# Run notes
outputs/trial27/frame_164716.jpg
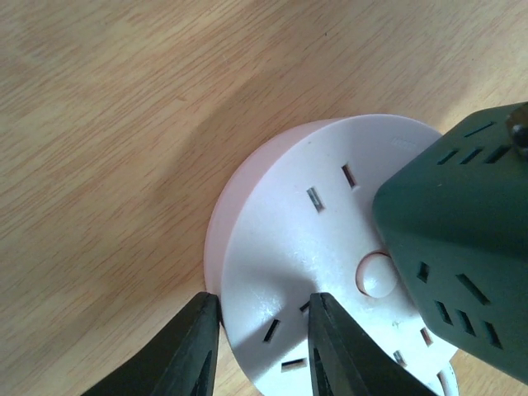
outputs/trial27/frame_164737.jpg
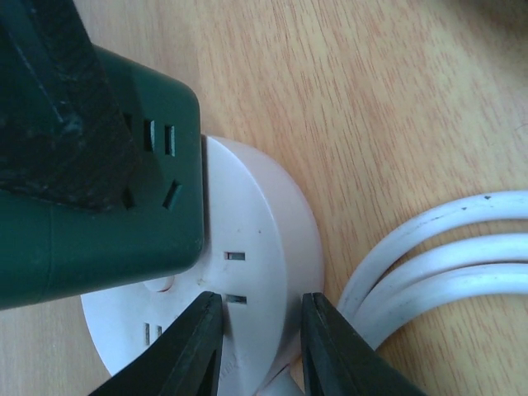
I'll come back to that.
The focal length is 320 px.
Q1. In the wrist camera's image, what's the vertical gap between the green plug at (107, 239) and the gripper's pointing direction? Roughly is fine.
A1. 35 mm up in the tool frame.

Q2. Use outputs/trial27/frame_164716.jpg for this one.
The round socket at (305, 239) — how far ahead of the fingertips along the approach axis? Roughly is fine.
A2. That'd be 6 mm.

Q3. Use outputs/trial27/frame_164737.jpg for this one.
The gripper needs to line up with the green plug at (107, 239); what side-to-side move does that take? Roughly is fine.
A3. Around 32 mm left.

